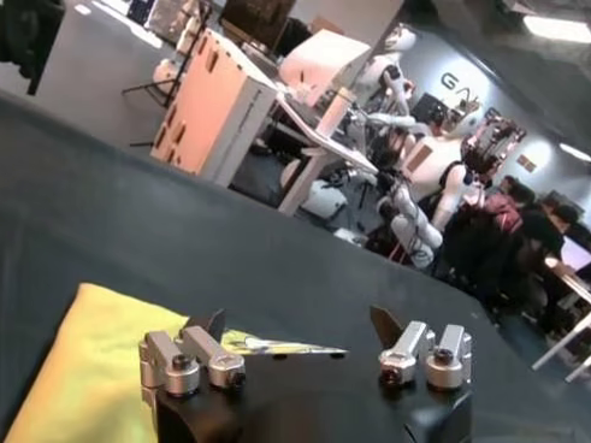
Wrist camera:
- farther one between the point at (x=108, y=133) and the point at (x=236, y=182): point at (x=236, y=182)
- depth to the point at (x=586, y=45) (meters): 5.87
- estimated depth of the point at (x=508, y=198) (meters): 3.19
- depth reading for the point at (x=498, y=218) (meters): 3.02
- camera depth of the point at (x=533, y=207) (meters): 3.14
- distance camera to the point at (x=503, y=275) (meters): 3.15
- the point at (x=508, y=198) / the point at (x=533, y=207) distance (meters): 0.19
